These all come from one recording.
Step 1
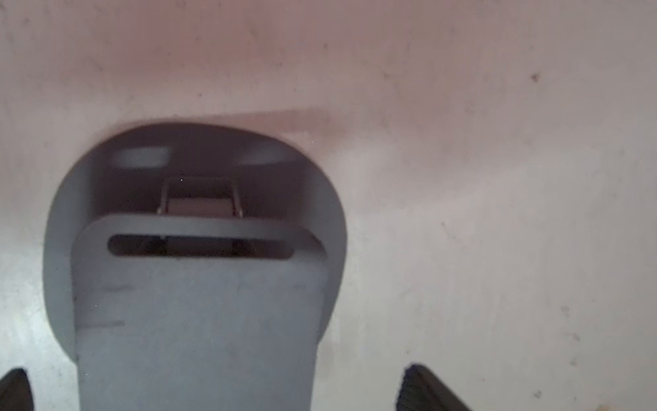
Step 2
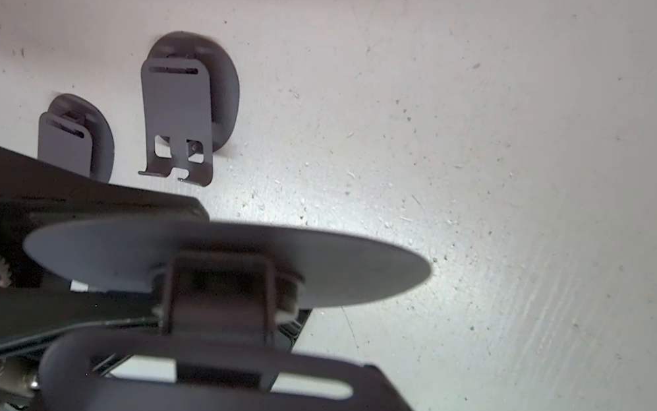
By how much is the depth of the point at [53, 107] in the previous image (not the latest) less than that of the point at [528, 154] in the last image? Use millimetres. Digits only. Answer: 176
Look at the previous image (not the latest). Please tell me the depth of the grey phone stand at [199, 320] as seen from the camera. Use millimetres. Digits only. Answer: 107
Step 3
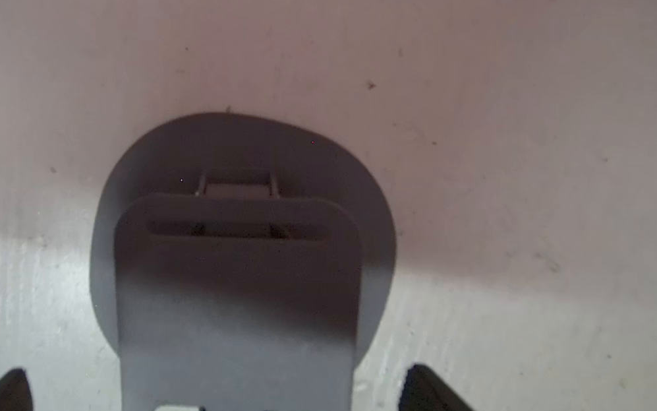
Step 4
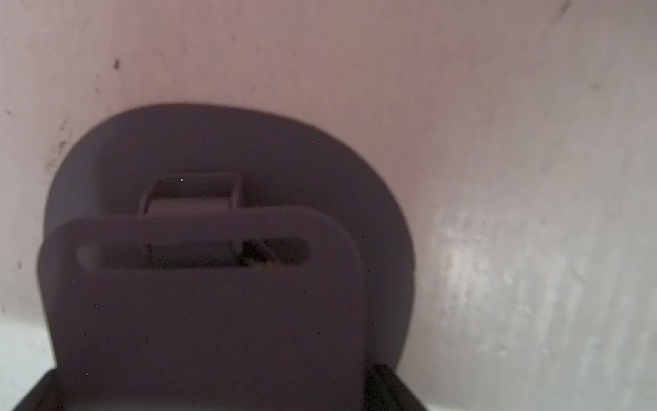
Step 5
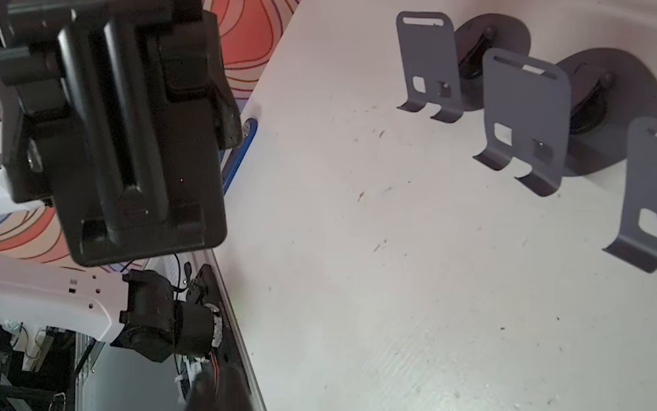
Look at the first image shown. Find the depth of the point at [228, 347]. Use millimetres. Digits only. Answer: 112
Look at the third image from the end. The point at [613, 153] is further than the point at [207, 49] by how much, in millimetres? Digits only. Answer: 28
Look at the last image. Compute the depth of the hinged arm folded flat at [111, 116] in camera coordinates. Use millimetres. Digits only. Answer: 137
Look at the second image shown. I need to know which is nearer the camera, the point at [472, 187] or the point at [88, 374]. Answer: point at [88, 374]
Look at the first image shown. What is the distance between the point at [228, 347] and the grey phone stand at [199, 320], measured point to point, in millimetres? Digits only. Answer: 11
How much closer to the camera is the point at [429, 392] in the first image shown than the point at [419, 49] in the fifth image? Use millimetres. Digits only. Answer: 307
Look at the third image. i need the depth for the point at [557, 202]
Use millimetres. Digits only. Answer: 138
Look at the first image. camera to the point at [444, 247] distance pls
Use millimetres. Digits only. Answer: 150
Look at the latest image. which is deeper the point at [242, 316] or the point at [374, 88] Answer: point at [242, 316]
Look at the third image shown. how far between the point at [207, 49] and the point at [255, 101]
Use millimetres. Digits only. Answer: 18
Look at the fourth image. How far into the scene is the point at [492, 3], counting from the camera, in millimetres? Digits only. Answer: 82
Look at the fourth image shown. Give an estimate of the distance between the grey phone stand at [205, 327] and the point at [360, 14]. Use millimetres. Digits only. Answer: 60
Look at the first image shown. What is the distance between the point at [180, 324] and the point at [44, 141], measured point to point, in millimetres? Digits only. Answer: 55
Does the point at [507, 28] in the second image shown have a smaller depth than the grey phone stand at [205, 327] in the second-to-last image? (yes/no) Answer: No.
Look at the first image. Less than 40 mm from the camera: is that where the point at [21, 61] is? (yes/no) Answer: No.
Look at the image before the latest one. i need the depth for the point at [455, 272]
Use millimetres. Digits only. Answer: 103
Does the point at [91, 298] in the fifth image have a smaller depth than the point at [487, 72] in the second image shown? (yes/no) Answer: No.
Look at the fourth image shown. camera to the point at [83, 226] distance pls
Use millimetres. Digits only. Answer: 74
